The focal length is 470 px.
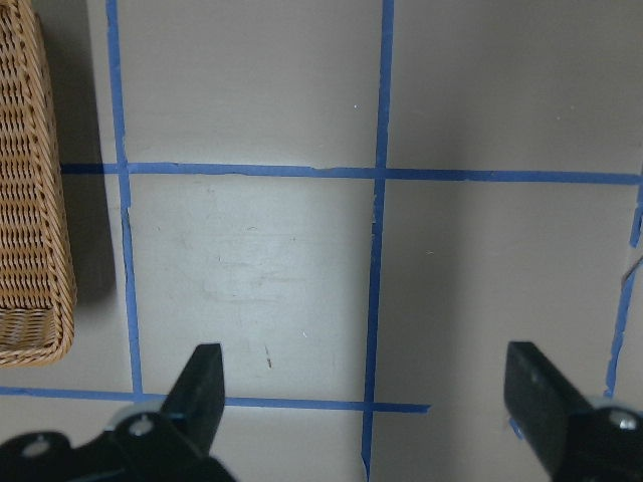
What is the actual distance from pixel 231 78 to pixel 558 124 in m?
0.294

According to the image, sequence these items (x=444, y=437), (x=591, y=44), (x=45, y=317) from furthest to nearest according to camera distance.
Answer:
(x=444, y=437) → (x=45, y=317) → (x=591, y=44)

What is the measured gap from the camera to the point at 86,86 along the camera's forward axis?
0.427 meters

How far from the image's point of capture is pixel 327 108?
42.3 cm

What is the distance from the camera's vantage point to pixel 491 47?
1.333 feet

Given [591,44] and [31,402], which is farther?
[31,402]

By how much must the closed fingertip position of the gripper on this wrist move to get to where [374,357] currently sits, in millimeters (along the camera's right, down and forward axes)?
(33, 81, 315)

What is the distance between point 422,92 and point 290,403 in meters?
0.332

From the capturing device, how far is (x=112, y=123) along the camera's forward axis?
43.3 cm

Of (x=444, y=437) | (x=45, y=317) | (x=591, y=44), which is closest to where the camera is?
(x=591, y=44)

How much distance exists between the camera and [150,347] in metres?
0.482

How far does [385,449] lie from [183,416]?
43.7 cm

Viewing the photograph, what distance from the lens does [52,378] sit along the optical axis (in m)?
0.494

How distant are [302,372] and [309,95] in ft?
0.889

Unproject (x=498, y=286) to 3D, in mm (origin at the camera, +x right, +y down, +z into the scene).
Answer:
(163, 46, 452)

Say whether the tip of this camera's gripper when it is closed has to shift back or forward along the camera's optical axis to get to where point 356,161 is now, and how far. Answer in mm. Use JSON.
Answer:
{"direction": "forward", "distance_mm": 273}

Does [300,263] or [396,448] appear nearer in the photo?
[300,263]

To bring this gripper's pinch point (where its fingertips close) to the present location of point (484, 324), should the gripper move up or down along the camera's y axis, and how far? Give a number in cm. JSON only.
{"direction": "down", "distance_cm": 4.5}

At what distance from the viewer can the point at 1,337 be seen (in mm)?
438

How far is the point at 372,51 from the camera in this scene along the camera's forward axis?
1.348 ft

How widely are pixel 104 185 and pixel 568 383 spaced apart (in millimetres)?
437

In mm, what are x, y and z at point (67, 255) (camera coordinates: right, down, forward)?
(-242, 15, 433)

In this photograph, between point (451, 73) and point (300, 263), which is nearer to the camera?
point (451, 73)

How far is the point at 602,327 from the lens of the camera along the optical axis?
45.6 centimetres

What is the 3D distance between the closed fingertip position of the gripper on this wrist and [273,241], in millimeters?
302

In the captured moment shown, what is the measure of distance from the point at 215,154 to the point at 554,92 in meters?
0.308

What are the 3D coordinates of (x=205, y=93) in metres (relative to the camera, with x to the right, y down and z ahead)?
(-0.112, -0.131, 0.424)
